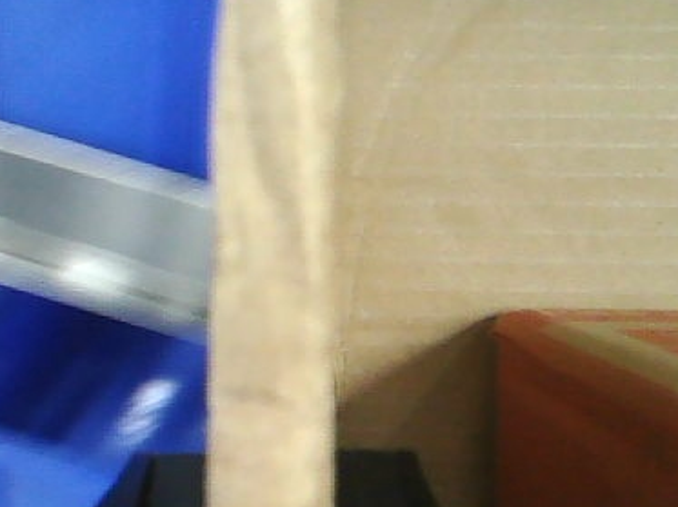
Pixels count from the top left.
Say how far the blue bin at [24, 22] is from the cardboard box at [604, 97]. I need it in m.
0.344 metres
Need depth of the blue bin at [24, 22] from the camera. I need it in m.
0.479 metres
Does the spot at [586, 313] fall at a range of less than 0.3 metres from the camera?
Yes
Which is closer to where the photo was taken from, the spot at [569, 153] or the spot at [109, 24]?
The spot at [569, 153]
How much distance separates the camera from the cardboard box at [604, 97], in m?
0.249 metres
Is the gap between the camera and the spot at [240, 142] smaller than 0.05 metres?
No
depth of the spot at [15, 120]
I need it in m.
0.515 metres
